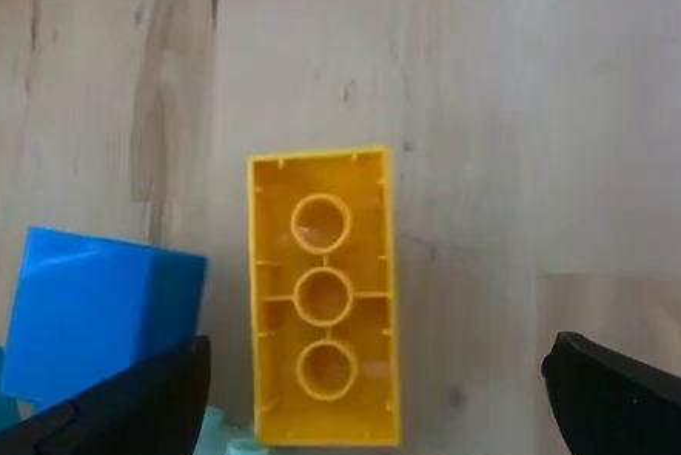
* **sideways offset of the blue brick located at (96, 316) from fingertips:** Left by 2.4 inches
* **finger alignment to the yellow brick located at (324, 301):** Left by 0.5 inches, up by 0.4 inches
